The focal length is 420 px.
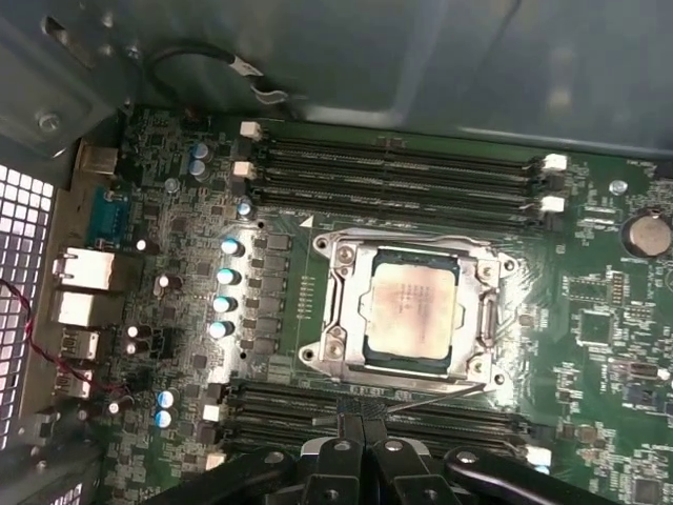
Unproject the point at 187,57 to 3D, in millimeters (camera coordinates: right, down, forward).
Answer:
(-61, -84, 173)

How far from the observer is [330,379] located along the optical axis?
20.7cm

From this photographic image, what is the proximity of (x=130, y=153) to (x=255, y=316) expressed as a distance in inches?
4.25

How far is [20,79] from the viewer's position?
13.5 centimetres

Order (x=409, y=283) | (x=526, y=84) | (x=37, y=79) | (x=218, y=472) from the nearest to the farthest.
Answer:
(x=218, y=472), (x=37, y=79), (x=526, y=84), (x=409, y=283)

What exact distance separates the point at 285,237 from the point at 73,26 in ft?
0.38

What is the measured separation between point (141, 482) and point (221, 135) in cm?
18.2

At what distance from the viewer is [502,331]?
8.17 inches

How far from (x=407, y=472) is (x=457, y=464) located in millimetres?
15

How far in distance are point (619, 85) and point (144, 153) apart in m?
0.22

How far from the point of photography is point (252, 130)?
0.20m

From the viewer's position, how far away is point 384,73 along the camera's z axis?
0.17 metres

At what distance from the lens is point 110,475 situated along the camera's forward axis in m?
0.21

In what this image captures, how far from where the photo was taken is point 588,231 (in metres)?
0.21

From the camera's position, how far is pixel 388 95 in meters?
0.19

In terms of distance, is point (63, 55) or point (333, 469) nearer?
point (333, 469)

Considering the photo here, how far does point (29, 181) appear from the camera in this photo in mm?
169

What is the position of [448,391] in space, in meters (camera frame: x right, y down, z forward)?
(0.056, 0.065, 0.204)

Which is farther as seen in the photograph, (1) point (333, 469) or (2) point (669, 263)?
(2) point (669, 263)

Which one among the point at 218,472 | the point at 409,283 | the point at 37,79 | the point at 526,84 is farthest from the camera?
the point at 409,283

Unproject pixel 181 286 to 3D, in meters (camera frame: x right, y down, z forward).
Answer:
(-0.079, 0.014, 0.215)

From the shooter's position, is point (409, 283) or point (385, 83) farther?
point (409, 283)

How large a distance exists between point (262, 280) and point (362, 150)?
0.276ft
